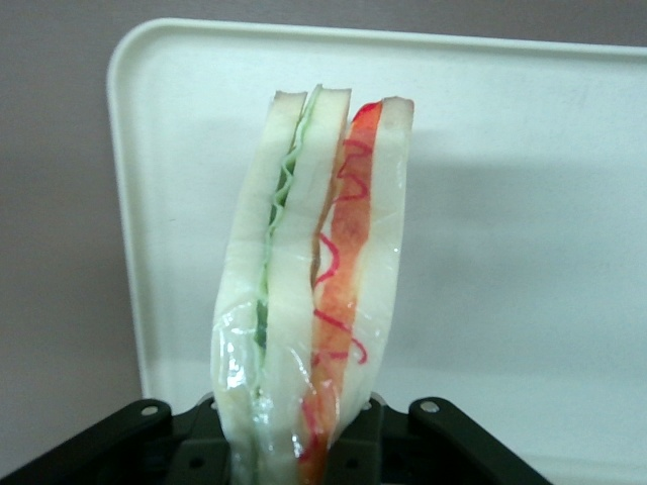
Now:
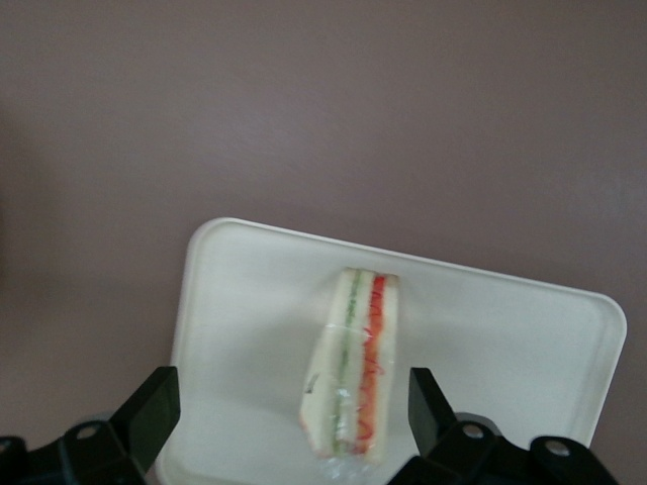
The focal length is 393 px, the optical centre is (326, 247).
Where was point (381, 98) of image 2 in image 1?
out of view
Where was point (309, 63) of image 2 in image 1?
out of view
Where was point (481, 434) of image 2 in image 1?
on the gripper
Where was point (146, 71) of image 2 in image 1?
out of view
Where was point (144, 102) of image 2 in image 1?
out of view
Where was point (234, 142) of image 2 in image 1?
out of view
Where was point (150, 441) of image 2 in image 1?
on the gripper
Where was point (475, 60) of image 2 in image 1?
out of view
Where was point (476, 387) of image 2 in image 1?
[609, 265]
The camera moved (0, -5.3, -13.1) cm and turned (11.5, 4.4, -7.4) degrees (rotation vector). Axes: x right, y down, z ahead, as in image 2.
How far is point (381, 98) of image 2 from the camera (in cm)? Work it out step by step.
In image 1: out of view, so can't triangulate
Estimated depth ≈ 31.8 cm
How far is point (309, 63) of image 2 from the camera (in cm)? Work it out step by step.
In image 1: out of view, so can't triangulate
Estimated depth ≈ 31.6 cm
